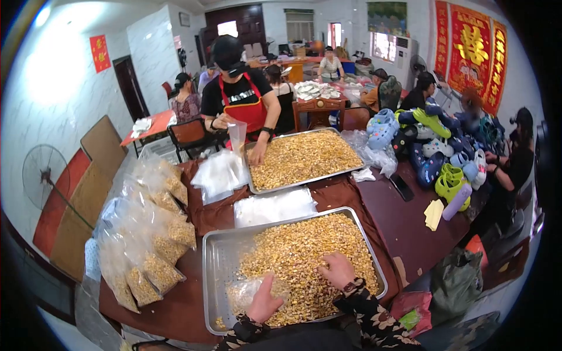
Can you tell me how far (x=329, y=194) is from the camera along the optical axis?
77.7cm

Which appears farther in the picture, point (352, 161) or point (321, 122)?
point (321, 122)

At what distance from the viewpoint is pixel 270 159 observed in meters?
0.901

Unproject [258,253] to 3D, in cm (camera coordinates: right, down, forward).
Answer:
(-5.5, 30.5, 58.5)

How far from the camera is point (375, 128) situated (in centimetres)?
99.4

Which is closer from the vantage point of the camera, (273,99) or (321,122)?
(273,99)

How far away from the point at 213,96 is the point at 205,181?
0.469 metres

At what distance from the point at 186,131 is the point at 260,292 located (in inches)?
74.68

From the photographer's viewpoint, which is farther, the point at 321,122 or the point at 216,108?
the point at 321,122

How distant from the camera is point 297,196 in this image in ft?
2.506

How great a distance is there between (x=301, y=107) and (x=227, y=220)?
101.3cm

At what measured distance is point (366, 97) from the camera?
213.5 centimetres

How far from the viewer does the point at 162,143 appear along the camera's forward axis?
2245 mm

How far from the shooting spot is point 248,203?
748mm

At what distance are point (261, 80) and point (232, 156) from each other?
0.460 metres

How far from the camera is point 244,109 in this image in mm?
940

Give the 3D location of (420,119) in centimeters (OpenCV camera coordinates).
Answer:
(84.8, -27.6, 76.2)

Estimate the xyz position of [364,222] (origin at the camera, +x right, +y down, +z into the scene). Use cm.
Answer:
(36.4, 21.9, 63.3)

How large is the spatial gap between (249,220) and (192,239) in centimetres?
25.1

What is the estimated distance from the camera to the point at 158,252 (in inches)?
20.95

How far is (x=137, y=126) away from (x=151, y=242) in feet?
8.709
